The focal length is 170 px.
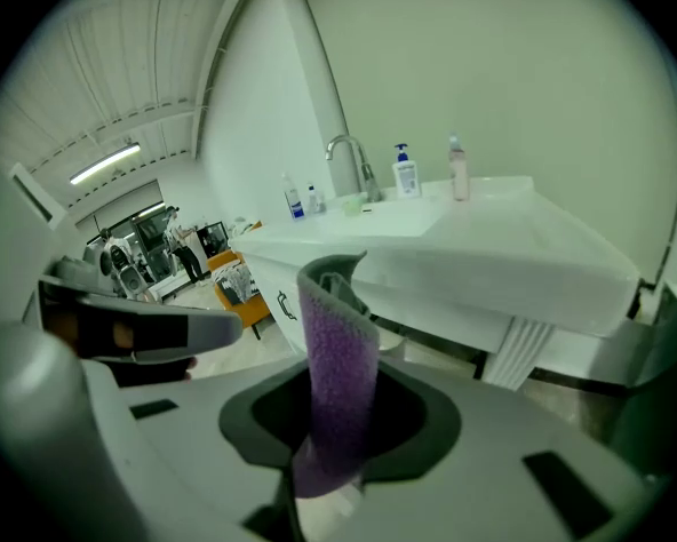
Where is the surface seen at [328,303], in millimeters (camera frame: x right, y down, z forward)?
(-4, 14, 72)

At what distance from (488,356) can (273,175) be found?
138.1 centimetres

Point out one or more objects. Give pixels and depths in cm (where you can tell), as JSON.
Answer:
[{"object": "white tabletop", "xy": [515, 248]}, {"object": "faucet", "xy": [369, 184], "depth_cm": 56.6}]

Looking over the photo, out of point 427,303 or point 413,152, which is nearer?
point 427,303

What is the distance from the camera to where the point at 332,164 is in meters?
0.76

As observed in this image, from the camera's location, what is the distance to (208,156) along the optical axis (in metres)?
2.14

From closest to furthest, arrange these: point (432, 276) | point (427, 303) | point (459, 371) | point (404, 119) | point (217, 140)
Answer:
point (432, 276), point (427, 303), point (459, 371), point (404, 119), point (217, 140)

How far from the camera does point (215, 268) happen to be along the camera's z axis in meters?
2.13

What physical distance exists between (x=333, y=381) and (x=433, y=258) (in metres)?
0.11

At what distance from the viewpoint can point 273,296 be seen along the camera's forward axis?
2.246 feet

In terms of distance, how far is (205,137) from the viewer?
77.34 inches

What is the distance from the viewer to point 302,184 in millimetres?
930

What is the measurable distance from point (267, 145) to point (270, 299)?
1.03 meters

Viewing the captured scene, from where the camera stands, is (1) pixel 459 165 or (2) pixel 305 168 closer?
(1) pixel 459 165

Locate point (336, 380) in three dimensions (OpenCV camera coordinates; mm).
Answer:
(-1, 49, 70)

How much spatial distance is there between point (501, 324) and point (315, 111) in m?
0.99

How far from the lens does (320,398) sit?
0.239 feet

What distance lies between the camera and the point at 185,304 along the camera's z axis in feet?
7.43
